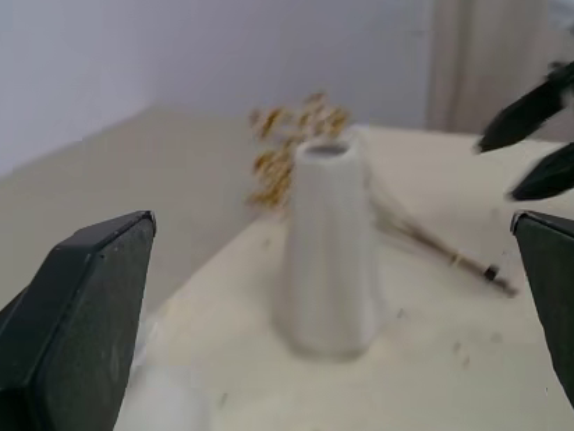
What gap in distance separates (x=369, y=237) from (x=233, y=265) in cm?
17.4

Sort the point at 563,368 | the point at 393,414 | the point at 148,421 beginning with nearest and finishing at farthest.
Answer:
the point at 563,368 → the point at 148,421 → the point at 393,414

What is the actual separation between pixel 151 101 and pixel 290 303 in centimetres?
69.2

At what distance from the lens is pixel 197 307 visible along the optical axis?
45.8 centimetres

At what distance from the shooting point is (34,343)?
0.062 meters

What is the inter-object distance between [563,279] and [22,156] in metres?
0.801

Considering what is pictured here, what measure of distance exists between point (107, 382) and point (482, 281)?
43.3 cm

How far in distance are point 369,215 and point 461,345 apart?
118 millimetres

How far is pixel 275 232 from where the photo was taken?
55.9 cm

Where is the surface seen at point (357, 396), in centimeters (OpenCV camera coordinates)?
(4.6, 11.8, 36.3)

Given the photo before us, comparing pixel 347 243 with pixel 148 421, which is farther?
pixel 347 243

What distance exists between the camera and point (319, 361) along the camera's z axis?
1.291 ft

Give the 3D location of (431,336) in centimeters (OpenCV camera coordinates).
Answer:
(10.6, 8.9, 41.0)

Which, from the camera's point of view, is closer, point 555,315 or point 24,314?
point 24,314

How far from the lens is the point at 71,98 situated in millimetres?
822

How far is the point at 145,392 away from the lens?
211 millimetres

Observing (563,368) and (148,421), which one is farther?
(148,421)

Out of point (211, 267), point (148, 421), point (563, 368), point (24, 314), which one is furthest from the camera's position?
point (211, 267)

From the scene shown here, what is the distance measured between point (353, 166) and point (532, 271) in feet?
0.844

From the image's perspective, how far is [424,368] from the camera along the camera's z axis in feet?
1.256

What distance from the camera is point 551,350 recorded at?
93mm

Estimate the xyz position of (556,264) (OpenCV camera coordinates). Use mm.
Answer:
(44, 8, 89)

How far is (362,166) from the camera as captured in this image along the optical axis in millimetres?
365
